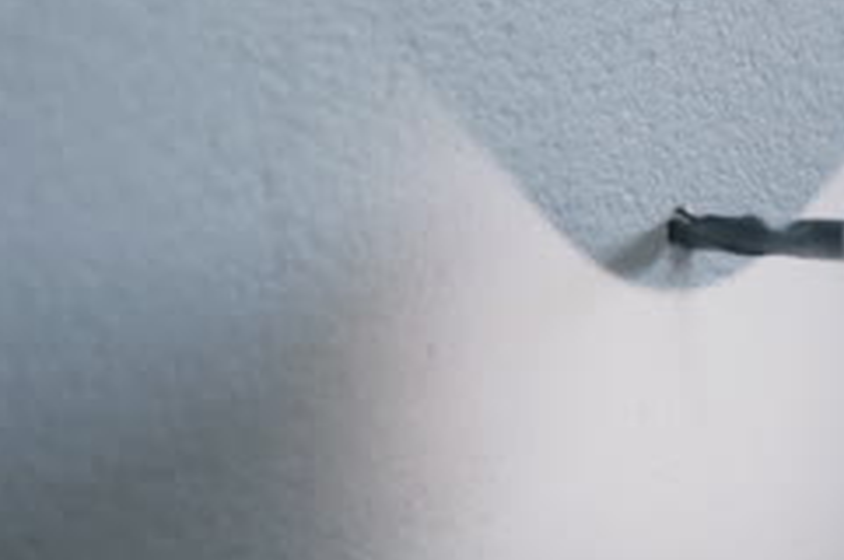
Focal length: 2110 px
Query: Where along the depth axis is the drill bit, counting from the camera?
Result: 15.4 inches
